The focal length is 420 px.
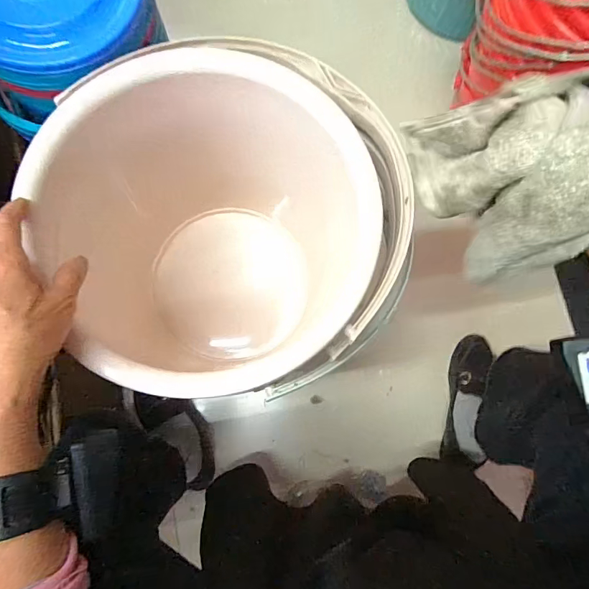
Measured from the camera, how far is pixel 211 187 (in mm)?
592

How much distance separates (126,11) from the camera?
472 mm

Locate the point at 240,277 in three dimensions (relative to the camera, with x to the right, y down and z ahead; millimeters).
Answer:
(-83, -25, 644)

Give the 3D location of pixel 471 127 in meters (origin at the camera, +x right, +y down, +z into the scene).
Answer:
(0.154, -0.144, 0.372)

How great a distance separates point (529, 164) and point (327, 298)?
0.35 metres

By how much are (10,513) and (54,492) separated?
29mm

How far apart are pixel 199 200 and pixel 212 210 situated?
24 millimetres

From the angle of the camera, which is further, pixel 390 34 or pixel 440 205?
pixel 390 34

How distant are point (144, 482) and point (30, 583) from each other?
31.5 centimetres

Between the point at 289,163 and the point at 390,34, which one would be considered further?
the point at 390,34

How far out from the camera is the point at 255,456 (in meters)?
0.76

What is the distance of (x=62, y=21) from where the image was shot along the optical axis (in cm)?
46.7

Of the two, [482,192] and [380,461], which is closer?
[482,192]

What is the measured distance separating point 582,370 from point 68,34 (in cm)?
59.3

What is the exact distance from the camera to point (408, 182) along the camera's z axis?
425 mm

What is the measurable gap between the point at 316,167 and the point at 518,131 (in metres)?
0.29

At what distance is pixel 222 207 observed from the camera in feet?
2.00

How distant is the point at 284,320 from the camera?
65.4cm

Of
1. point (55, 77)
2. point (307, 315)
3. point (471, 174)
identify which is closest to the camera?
point (471, 174)

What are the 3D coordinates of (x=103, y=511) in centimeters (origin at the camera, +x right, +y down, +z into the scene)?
(-22.1, 25.2, 48.3)

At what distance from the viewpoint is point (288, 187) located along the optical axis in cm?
60.9

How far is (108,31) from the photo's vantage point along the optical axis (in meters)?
0.47

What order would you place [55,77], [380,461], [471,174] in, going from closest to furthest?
[471,174]
[55,77]
[380,461]
